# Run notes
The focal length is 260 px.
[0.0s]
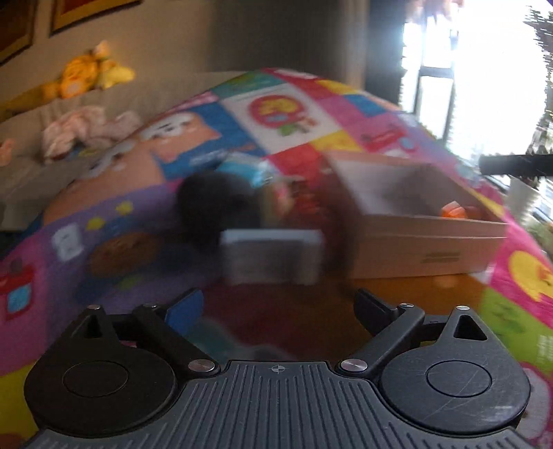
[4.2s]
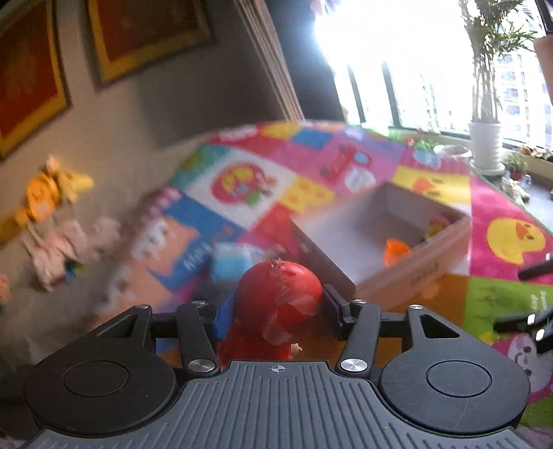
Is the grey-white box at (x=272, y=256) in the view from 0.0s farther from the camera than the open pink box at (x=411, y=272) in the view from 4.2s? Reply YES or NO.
NO.
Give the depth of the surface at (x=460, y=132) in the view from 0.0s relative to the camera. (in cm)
Approx. 217.8 centimeters.
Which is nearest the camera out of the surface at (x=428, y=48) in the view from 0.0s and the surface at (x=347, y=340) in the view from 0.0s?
The surface at (x=347, y=340) in the view from 0.0s.
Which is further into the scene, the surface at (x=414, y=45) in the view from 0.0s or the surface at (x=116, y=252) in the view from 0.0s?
The surface at (x=414, y=45) in the view from 0.0s.
